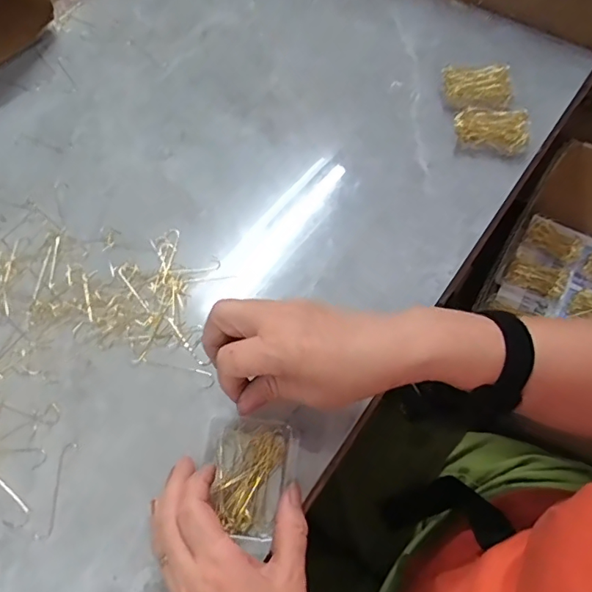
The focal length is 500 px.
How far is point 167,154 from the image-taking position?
52.2 centimetres

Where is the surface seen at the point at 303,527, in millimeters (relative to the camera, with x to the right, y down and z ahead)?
(5, 145, 307)

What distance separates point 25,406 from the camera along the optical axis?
1.250ft

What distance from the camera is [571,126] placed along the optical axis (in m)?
0.705

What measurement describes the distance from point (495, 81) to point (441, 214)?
0.622ft

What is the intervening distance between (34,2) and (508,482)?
2.439 feet

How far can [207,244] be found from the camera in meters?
0.455

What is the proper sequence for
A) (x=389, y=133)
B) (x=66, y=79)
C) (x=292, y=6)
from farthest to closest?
(x=292, y=6) → (x=66, y=79) → (x=389, y=133)

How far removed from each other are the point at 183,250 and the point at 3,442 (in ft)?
0.675

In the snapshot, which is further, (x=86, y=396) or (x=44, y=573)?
(x=86, y=396)

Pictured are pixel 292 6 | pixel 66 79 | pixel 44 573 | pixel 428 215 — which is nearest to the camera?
pixel 44 573

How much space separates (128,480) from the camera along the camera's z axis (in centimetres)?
35.5

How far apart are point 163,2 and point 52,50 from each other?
0.156 metres

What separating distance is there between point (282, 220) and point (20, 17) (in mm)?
414

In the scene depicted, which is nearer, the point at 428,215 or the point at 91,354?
the point at 91,354

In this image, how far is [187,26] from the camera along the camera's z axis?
62.5 cm

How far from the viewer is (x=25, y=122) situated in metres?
0.544

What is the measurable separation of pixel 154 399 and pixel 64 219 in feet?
0.680

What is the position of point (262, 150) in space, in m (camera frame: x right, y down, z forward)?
(-0.035, -0.154, 0.531)

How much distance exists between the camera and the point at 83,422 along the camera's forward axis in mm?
376

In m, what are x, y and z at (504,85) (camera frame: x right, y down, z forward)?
(0.228, -0.230, 0.544)

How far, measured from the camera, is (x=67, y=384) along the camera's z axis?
1.279ft

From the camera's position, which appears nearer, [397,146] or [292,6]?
[397,146]
